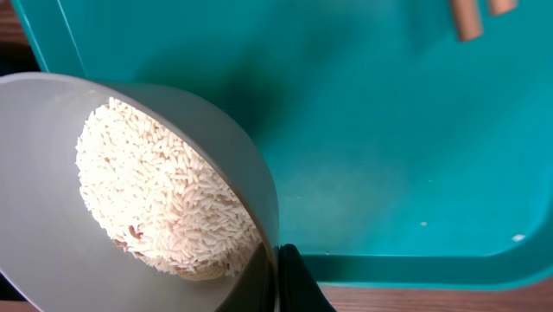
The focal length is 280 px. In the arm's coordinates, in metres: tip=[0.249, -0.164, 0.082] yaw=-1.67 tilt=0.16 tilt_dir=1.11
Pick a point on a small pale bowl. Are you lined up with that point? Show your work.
Small pale bowl: at (52, 217)
Spot straight below the gripper: (297, 158)
Error right in the image ≈ -0.100 m
Error up in the image ≈ -0.005 m
Image right, in the arm's axes = (cos(yaw), sin(yaw)) = (cos(-1.67), sin(-1.67)) = (-0.099, -0.995)
Image up, in the arm's axes = (-sin(yaw), cos(yaw)) = (0.995, -0.099)
Move = error right × image right + error up × image up = -0.100 × (-0.099, -0.995) + (-0.005) × (0.995, -0.099) = (0.005, 0.100) m
New position = tip + move = (0.249, -0.164) + (0.005, 0.100) = (0.254, -0.064) m
Length of the move = √(0.005² + 0.100²) = 0.100 m
Lined up (within 0.02 m)? 0.100 ≥ 0.02, so no
